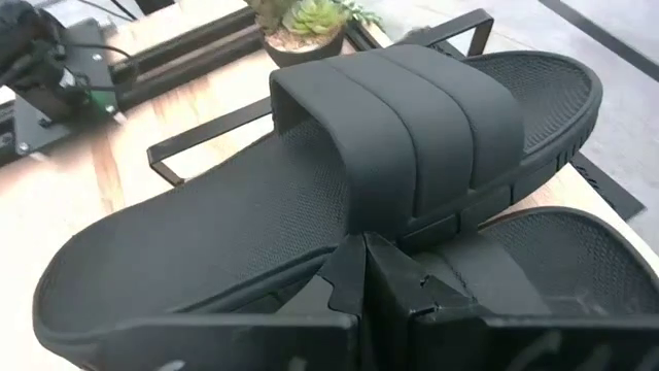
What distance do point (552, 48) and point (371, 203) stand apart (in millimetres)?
1800

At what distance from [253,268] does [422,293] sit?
8.8cm

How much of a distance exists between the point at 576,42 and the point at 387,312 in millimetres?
1922

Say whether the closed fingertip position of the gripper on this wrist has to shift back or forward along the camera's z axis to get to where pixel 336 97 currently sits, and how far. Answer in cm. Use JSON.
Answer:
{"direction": "forward", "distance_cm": 3.4}

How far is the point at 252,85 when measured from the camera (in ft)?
1.41

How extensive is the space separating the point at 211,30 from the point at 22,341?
0.41 metres

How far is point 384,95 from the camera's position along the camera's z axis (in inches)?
5.69

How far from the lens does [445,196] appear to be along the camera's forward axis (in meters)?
0.15

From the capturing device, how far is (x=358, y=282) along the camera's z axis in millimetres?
71

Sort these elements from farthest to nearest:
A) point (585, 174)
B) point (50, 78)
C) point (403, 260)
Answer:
point (585, 174)
point (50, 78)
point (403, 260)

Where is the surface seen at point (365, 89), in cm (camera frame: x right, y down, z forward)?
(1.5, -4.3, 14.8)

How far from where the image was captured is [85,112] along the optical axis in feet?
1.35

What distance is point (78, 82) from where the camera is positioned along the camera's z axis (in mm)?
399

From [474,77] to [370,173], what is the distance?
75 millimetres

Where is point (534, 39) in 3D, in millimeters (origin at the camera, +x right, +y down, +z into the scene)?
(949, -684, 1536)

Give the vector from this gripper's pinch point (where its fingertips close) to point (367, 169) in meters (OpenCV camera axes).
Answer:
(0.003, -0.025, 0.017)

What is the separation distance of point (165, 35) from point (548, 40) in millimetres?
1682

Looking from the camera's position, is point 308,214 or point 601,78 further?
point 601,78

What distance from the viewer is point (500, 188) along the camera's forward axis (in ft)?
0.52

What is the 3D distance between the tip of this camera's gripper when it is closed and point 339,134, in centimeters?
4.3

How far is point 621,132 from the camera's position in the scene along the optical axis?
4.149 ft

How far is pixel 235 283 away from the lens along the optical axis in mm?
133

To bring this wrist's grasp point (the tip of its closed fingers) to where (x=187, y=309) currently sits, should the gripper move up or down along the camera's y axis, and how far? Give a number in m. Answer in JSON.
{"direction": "down", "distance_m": 0.029}

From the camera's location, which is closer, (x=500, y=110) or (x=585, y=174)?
(x=500, y=110)

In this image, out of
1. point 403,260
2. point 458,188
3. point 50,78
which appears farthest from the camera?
point 50,78

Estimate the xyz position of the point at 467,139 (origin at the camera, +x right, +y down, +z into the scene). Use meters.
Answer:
(0.058, -0.020, 0.140)

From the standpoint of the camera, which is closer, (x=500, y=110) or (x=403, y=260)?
(x=403, y=260)
